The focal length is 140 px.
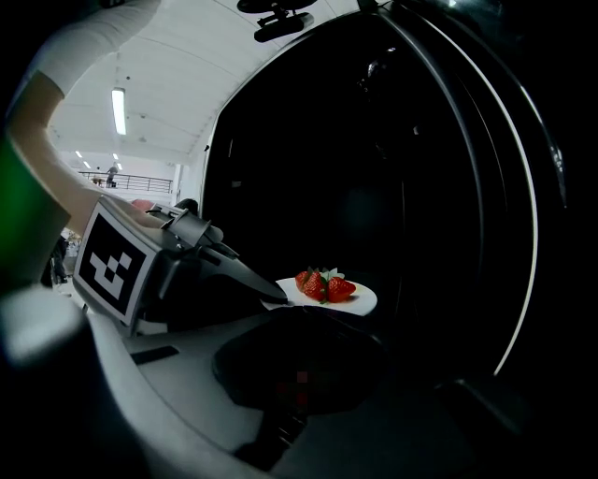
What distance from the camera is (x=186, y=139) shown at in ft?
7.477

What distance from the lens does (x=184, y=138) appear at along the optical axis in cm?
223.5

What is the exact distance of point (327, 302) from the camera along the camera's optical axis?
15.7cm

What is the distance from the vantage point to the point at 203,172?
19.2 cm

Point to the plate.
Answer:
(351, 299)

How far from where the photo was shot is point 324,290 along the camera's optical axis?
0.536 ft

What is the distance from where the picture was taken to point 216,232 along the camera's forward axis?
0.140 meters

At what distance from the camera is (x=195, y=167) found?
2.479 metres

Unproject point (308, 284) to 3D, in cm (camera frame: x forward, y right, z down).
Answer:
(17.4, 1.0, 6.0)

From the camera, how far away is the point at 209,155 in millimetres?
190
